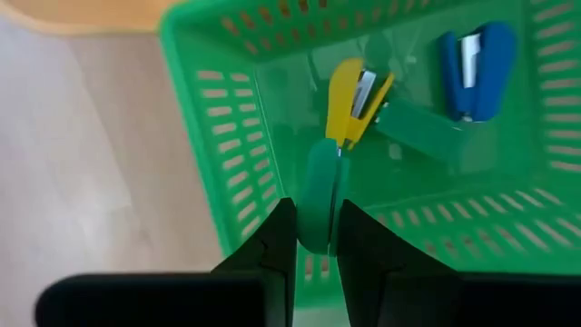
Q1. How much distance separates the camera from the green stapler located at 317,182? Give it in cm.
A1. 9.7

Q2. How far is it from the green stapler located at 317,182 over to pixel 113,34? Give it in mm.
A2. 145

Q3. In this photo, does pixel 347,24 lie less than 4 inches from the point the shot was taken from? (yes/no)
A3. no

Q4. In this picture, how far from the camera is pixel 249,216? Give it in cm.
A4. 12.5

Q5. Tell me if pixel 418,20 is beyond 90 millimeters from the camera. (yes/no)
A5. yes

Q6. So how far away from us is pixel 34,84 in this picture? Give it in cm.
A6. 17.4

